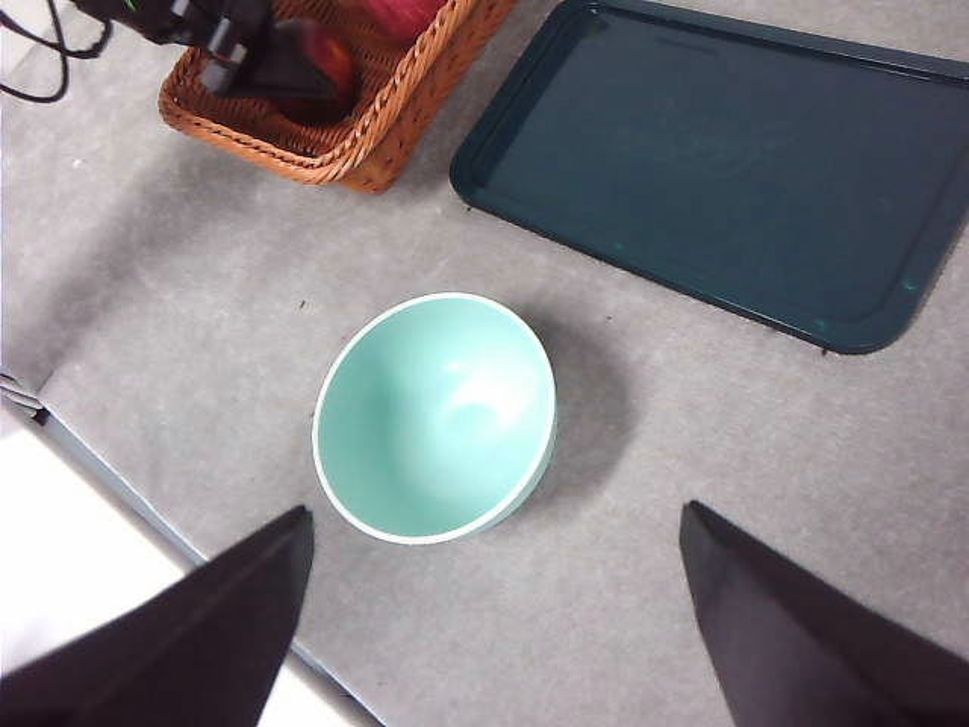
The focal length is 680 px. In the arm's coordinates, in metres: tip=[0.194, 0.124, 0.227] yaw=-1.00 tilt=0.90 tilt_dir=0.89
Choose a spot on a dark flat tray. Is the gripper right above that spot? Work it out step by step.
Dark flat tray: at (729, 167)
Spot straight below the gripper: (671, 633)
Offset right in the picture ≈ 0.057 m
Offset up in the picture ≈ 0.229 m
Picture right, in the arm's axes = (cos(yaw), sin(yaw)) = (cos(-1.00), sin(-1.00)) = (0.540, -0.841)
Picture up, in the arm's axes = (-sin(yaw), cos(yaw)) = (0.841, 0.540)
Move = offset right × picture right + offset up × picture up = 0.057 × (0.540, -0.841) + 0.229 × (0.841, 0.540) = (0.223, 0.076) m
Target = tip + move = (0.194, 0.124) + (0.223, 0.076) = (0.417, 0.200) m
Length of the move = √(0.223² + 0.076²) = 0.236 m
Lined up (within 0.02 m)? 0.236 ≥ 0.02, so no
